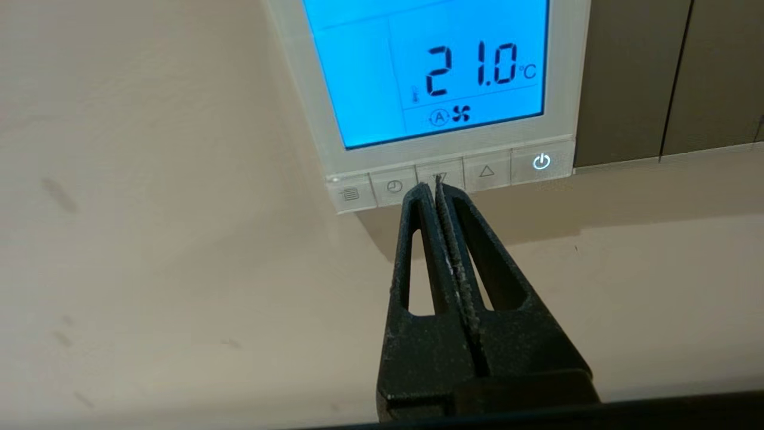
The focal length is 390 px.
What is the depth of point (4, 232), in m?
0.205
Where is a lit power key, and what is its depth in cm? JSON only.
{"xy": [541, 161], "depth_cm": 13.1}
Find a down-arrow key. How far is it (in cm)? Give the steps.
Location: (444, 172)
Edges: (417, 177), (462, 173)
Apparent span = √((462 - 417)² + (177 - 173)²) = 45 px
Actual span ≈ 1.6 cm
Depth = focal length × actual span / apparent span = 390 × 1.6 / 45 = 13.9 cm
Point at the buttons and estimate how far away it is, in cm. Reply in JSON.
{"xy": [487, 172], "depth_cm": 13.3}
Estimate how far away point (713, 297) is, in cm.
20.9
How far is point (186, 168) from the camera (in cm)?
18.2
